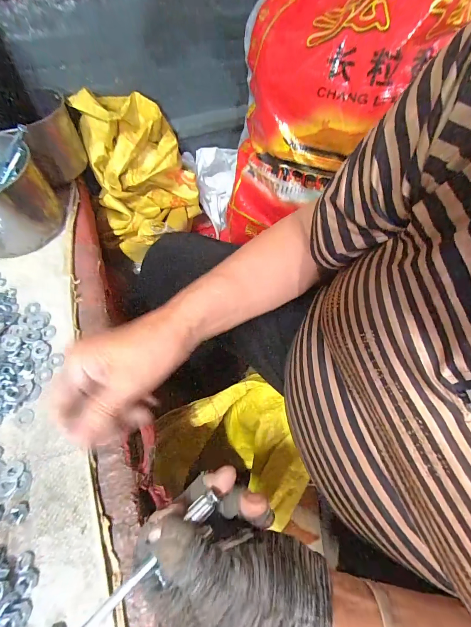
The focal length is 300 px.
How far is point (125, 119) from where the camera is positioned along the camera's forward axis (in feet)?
1.643

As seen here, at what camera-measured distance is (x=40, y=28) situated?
1.343ft

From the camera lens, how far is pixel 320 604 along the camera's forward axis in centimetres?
18.0

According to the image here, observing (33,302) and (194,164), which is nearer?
(33,302)

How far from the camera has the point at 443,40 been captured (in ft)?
1.100

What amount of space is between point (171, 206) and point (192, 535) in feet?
1.737

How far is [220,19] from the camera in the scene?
1.612ft

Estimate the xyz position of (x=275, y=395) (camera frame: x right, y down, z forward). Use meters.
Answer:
(0.062, 0.126, 0.461)

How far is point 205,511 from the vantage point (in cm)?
20.6

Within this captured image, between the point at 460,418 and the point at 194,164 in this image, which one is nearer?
the point at 460,418

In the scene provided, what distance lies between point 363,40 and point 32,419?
55.4cm

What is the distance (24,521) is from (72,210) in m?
0.386

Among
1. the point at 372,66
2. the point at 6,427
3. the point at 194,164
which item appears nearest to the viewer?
the point at 6,427

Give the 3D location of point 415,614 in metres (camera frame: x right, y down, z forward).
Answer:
(0.120, 0.201, 0.200)

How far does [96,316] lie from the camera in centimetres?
36.5

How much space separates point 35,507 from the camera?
26.3 centimetres

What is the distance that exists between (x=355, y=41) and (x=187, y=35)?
292 mm

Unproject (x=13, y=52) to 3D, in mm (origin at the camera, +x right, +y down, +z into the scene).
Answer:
(-307, -362, 417)

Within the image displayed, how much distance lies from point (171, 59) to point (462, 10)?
0.421 metres

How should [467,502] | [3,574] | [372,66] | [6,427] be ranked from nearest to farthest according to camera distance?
[467,502] < [3,574] < [6,427] < [372,66]

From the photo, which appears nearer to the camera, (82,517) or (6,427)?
(82,517)

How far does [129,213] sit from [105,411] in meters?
0.399

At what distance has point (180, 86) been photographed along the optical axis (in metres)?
0.560
